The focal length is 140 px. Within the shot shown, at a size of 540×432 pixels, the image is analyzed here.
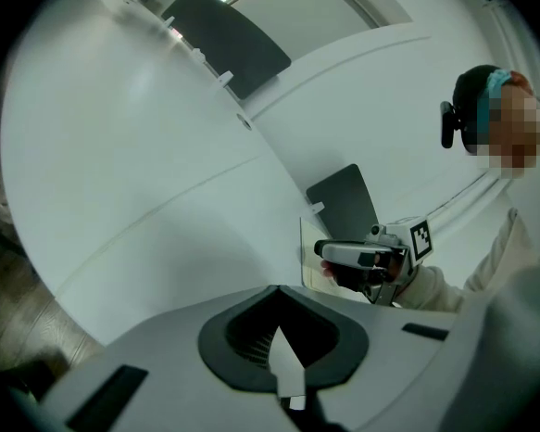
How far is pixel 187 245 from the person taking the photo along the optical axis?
0.098 m

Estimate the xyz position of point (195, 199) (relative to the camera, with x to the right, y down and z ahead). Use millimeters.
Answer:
(-70, -16, 125)

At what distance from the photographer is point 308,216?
20.13 inches

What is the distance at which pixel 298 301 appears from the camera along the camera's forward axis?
0.079 metres

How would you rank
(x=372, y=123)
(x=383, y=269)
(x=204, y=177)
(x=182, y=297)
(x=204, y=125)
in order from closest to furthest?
(x=182, y=297) < (x=204, y=177) < (x=383, y=269) < (x=204, y=125) < (x=372, y=123)

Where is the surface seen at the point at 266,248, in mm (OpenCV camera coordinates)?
(-5, 44, 185)

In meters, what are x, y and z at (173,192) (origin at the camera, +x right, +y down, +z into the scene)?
(-0.082, -0.021, 0.107)

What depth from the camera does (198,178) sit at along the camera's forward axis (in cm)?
13.9

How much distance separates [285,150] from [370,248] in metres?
0.561

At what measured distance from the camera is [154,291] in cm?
6.3

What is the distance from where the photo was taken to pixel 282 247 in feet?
0.729

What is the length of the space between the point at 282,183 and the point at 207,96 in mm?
308

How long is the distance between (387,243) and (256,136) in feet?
1.510

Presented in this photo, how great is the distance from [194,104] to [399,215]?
105.6cm

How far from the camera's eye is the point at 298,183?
673mm

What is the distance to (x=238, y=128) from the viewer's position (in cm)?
32.6

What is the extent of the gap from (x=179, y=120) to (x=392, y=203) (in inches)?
37.52

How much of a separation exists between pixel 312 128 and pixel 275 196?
44.1cm

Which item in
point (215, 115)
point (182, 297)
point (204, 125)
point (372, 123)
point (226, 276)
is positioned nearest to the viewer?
point (182, 297)

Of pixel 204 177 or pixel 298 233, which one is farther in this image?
pixel 298 233

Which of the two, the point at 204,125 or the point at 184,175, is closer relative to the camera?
the point at 184,175

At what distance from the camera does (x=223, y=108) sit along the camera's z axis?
0.311 metres

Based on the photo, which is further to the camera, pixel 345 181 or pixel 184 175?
pixel 345 181
